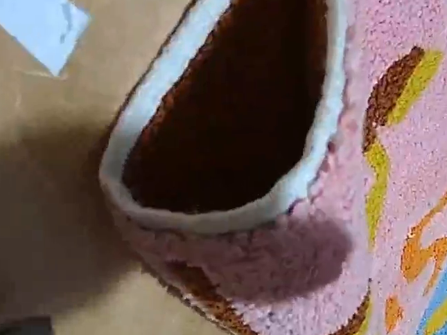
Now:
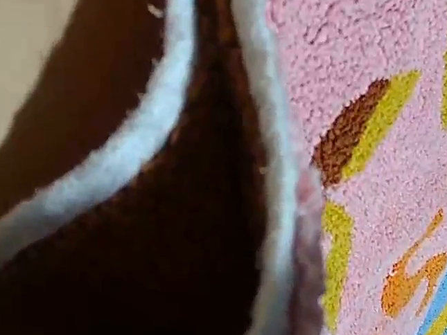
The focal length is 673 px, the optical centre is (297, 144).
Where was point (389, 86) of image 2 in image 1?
[423, 55]
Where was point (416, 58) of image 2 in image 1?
[442, 40]
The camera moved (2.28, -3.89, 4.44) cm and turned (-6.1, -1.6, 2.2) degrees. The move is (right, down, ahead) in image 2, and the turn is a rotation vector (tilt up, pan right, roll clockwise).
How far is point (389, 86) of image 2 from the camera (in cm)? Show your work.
Same point in image 1: (423, 55)
Lens distortion: small
With the camera's turn undone = (423, 55) rotated by (6.1, 1.6, -2.2) degrees = (440, -25)
Shift in y = -25 - 86 = -111 px
Pixels from centre = -25 - 144 = -169 px
Depth = (focal length * move down - pixels from centre * move ahead) / shift = (673 * (-3.89) - (-169) * 4.44) / (-111) = (-2617.97 - (-750.36)) / (-111) = -1867.61 / (-111) = 16.8 cm
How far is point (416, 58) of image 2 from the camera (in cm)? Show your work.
Same point in image 1: (442, 40)
Lens distortion: small
With the camera's turn undone = (442, 40) rotated by (6.1, 1.6, -2.2) degrees = (460, -42)
Shift in y = -42 - 58 = -100 px
Pixels from centre = -42 - 144 = -186 px
Depth = (focal length * move down - pixels from centre * move ahead) / shift = (673 * (-3.89) - (-186) * 4.44) / (-100) = (-2617.97 - (-825.84)) / (-100) = -1792.13 / (-100) = 17.9 cm
